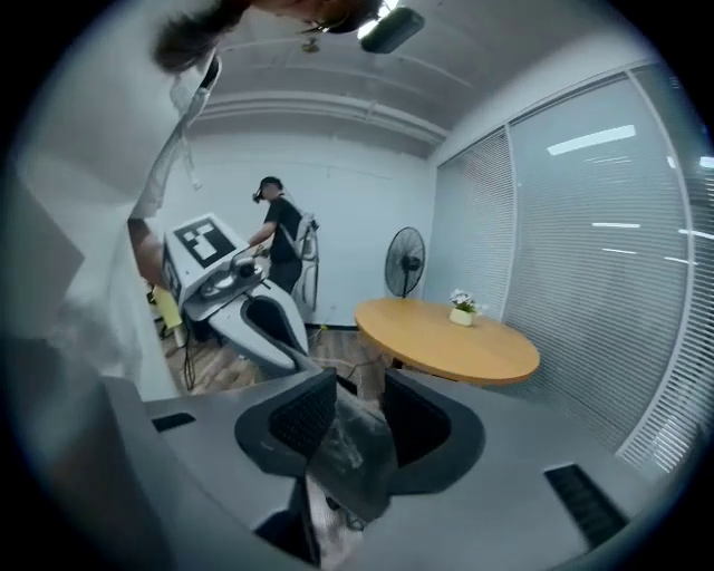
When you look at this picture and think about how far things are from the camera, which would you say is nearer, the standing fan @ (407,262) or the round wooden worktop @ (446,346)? the round wooden worktop
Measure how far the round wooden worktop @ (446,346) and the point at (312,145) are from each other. 249 cm
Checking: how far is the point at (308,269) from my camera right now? 200 cm
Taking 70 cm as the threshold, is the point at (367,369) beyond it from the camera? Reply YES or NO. YES
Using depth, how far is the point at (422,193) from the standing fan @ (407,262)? 106 cm
